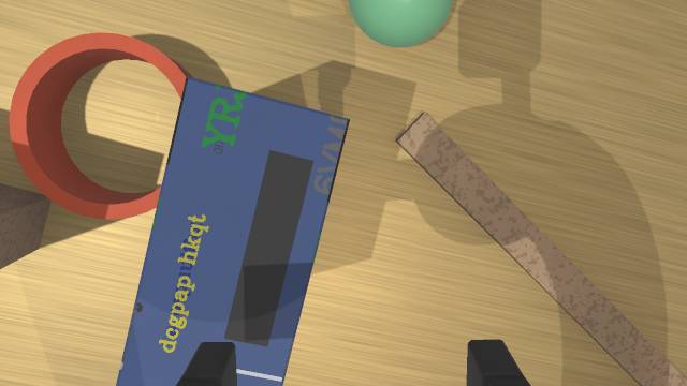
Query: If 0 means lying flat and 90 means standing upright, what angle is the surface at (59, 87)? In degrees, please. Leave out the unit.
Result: 90
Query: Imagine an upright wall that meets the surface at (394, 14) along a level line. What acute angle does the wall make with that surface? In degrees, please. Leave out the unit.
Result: 53
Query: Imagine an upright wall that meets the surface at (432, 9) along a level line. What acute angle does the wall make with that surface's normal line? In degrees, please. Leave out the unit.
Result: 37
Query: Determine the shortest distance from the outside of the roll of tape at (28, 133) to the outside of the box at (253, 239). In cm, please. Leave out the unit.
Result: 0.5
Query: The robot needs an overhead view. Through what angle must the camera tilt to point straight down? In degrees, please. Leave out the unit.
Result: 10
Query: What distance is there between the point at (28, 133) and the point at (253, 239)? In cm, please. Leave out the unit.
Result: 17.6
